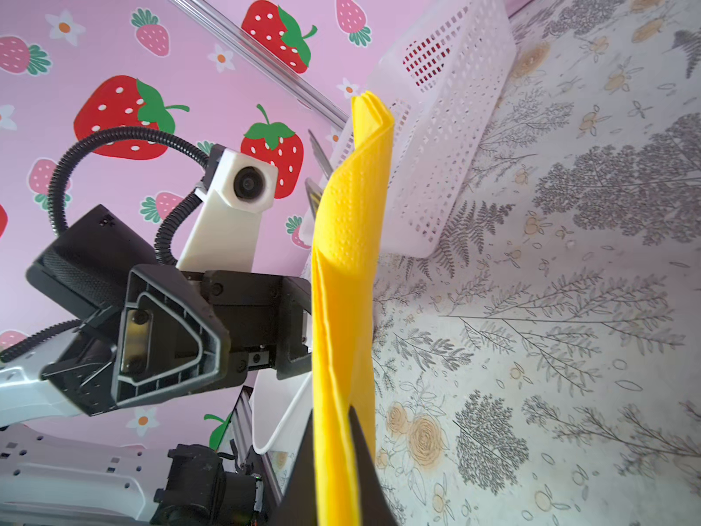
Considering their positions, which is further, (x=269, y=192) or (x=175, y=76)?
(x=175, y=76)

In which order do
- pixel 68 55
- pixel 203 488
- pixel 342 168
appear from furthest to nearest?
pixel 68 55 → pixel 203 488 → pixel 342 168

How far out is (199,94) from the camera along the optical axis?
673 millimetres

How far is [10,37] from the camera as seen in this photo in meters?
0.517

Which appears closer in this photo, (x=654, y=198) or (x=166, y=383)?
(x=166, y=383)

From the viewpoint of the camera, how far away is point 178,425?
672 mm

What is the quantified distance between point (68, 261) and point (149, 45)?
681mm

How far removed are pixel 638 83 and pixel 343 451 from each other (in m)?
0.341

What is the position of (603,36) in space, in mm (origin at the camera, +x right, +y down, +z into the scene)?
(239, -202, 290)

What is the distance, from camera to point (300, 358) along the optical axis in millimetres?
187

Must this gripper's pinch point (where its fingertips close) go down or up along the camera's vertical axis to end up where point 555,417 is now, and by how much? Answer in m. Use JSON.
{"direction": "down", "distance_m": 0.046}

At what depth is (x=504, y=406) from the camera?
230 millimetres

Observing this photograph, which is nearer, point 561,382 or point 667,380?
point 667,380

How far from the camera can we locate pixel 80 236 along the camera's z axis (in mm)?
188

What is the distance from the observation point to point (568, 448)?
19.2 cm

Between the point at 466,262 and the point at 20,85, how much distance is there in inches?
33.44

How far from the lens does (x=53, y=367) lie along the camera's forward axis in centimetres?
22.6

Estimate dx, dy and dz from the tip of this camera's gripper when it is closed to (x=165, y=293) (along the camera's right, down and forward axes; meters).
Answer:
(-0.077, -0.035, 0.034)

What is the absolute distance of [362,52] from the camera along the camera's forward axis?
0.627 meters

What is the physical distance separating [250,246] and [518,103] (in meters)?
0.341

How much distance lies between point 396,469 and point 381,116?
0.294 meters

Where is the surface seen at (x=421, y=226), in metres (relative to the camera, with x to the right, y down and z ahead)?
(0.077, -0.037, 0.329)

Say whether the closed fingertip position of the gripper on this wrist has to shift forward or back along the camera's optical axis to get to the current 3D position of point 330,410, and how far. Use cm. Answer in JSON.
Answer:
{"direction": "back", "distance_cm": 2.6}

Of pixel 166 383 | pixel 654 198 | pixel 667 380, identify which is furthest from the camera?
pixel 654 198

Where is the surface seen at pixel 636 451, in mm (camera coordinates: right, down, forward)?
(152, 94, 169)

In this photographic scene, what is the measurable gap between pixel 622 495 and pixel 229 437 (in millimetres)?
717

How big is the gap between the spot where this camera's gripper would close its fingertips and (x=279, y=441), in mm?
345
